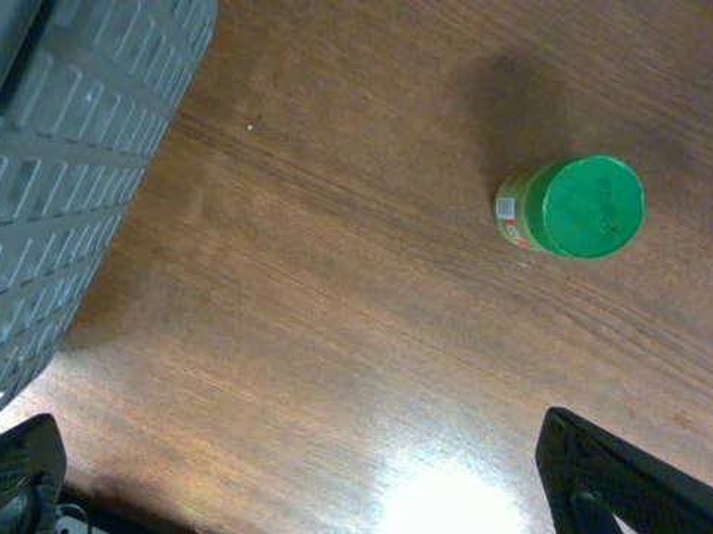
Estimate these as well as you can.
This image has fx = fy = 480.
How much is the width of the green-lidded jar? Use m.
~0.061 meters
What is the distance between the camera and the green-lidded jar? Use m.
~0.304 meters
